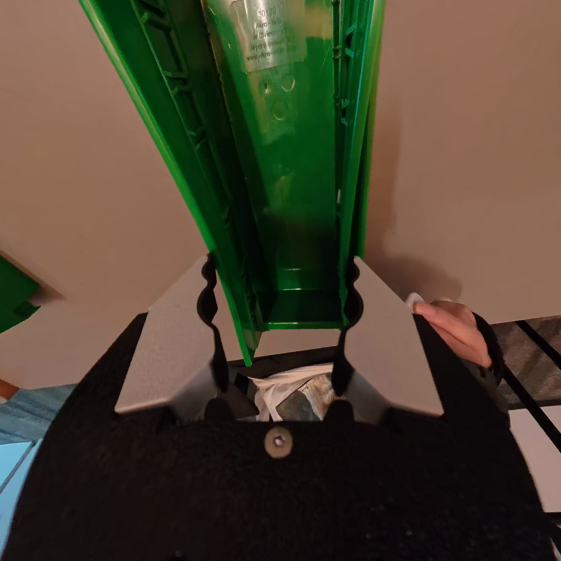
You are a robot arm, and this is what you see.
### Which has more distance from the camera: the spot at (19, 387) or the spot at (385, 143)? Answer in a sentence.
Looking at the spot at (385, 143) and the spot at (19, 387), the one further back is the spot at (19, 387).

### Which has more distance from the camera: the spot at (223, 202) or the spot at (543, 271)? Answer in a sentence.
Looking at the spot at (543, 271) and the spot at (223, 202), the one further back is the spot at (543, 271).

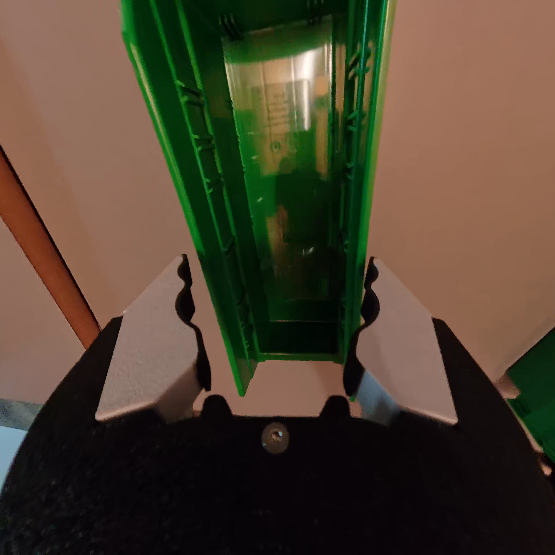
### Which has more distance from the camera: the spot at (91, 348) or the spot at (245, 388)? Answer in a sentence.
Looking at the spot at (245, 388) and the spot at (91, 348), the one further back is the spot at (245, 388).

### Which has more distance from the camera: the spot at (73, 270) or the spot at (378, 281)? Answer in a sentence.
Looking at the spot at (378, 281) and the spot at (73, 270), the one further back is the spot at (73, 270).

